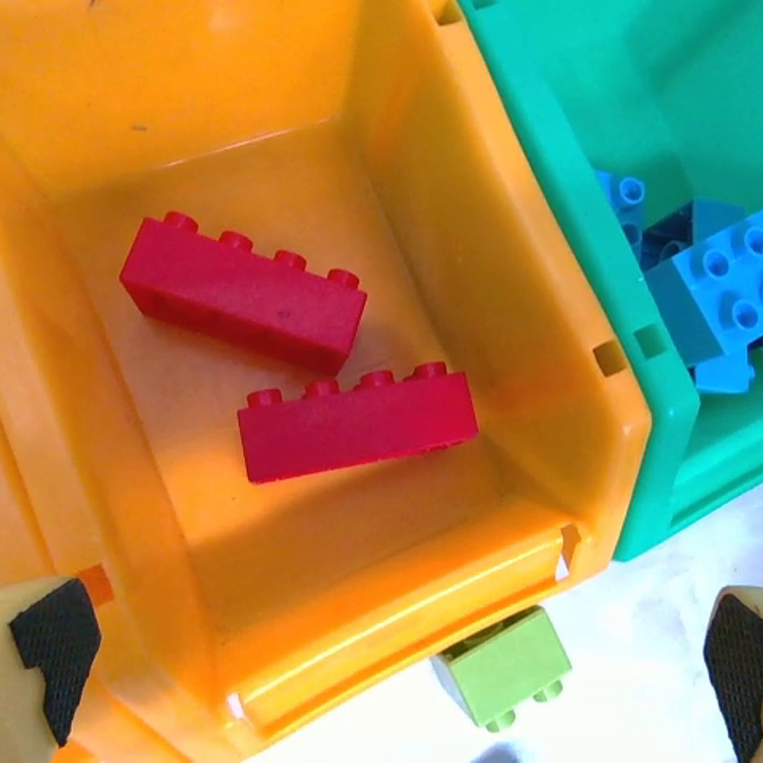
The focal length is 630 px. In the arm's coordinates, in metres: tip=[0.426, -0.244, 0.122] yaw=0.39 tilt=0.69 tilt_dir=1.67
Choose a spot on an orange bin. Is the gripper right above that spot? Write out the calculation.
Orange bin: at (531, 318)
Spot straight below the gripper: (320, 562)
Error right in the image ≈ 0.041 m
Error up in the image ≈ 0.061 m
Image right, in the arm's axes = (cos(yaw), sin(yaw)) = (cos(0.39), sin(0.39)) = (0.925, 0.380)
Image up, in the arm's axes = (-sin(yaw), cos(yaw)) = (-0.380, 0.925)
Move = error right × image right + error up × image up = 0.041 × (0.925, 0.380) + 0.061 × (-0.380, 0.925) = (0.015, 0.072) m
Goal = tip + move = (0.426, -0.244) + (0.015, 0.072) = (0.441, -0.172) m
Length of the move = √(0.015² + 0.072²) = 0.074 m
Lined up (within 0.02 m)? 0.074 ≥ 0.02, so no
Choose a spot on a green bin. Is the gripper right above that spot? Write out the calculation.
Green bin: at (754, 445)
Spot straight below the gripper: (320, 562)
Error right in the image ≈ 0.121 m
Error up in the image ≈ 0.035 m
Image right, in the arm's axes = (cos(yaw), sin(yaw)) = (cos(0.39), sin(0.39)) = (0.925, 0.380)
Image up, in the arm's axes = (-sin(yaw), cos(yaw)) = (-0.380, 0.925)
Move = error right × image right + error up × image up = 0.121 × (0.925, 0.380) + 0.035 × (-0.380, 0.925) = (0.099, 0.078) m
Goal = tip + move = (0.426, -0.244) + (0.099, 0.078) = (0.525, -0.166) m
Length of the move = √(0.099² + 0.078²) = 0.126 m
Lined up (within 0.02 m)? 0.126 ≥ 0.02, so no
